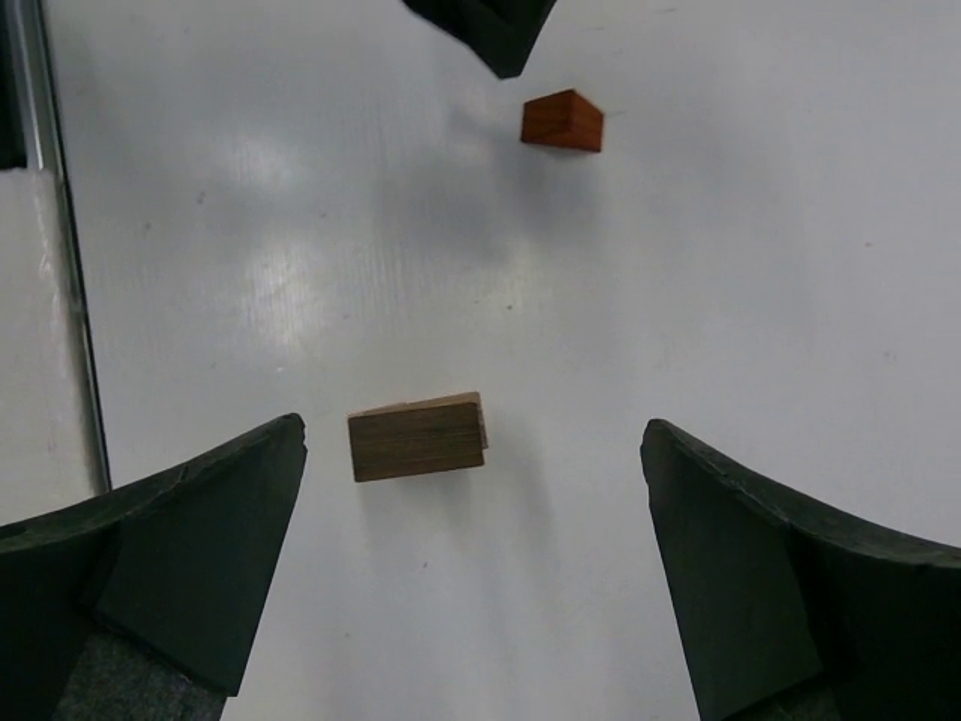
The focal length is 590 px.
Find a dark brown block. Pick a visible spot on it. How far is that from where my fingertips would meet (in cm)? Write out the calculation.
Where the fingertips would meet: pixel (471, 430), depth ≈ 14.9 cm
Dark brown block: pixel (562, 119), depth ≈ 39.4 cm
Forward = object depth - fingertip depth = 39.4 - 14.9 = 24.5 cm
Right of the fingertips ≈ 5.2 cm
Down from the fingertips ≈ -17.8 cm
Straight-line distance = sqrt(forward^2 + right^2 + down^2) = sqrt(24.5^2 + 5.2^2 + (-17.8)^2) = 30.7 cm
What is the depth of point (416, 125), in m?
0.41
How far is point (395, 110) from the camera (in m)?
0.41
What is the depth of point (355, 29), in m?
0.41
